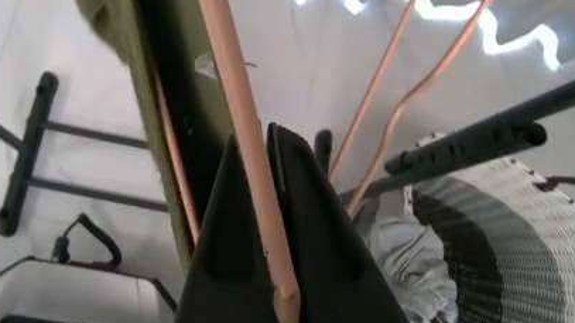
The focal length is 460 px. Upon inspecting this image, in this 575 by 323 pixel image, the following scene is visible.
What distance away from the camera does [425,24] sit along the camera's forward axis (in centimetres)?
134.4

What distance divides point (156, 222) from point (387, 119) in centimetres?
66.7

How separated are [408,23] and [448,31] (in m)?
0.119

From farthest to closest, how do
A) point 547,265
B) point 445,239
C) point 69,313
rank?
point 445,239 → point 547,265 → point 69,313

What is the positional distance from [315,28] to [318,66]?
111mm

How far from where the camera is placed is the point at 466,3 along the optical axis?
1335mm

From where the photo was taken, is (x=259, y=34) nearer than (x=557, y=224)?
No

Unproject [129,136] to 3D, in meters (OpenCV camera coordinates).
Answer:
(-0.396, -0.065, 1.102)

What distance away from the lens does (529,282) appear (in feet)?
3.286

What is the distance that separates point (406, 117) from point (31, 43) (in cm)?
101.1

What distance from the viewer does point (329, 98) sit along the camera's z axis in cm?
124.4

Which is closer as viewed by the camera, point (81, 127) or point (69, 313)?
point (69, 313)

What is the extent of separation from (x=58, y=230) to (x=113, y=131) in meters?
0.273

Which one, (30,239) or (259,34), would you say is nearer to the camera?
(30,239)

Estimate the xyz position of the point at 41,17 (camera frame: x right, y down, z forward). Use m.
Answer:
(-0.640, -0.378, 1.105)

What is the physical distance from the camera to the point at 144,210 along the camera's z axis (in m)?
1.079

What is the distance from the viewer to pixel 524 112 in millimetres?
469

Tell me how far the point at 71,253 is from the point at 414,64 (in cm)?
103.2

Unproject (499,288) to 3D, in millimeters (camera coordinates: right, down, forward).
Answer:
(462, 280, 1074)

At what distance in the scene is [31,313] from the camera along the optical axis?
2.509 ft

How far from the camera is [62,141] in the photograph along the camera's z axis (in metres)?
1.063

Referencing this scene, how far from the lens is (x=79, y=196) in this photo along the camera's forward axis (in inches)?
41.32

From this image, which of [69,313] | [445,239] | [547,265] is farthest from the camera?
[445,239]
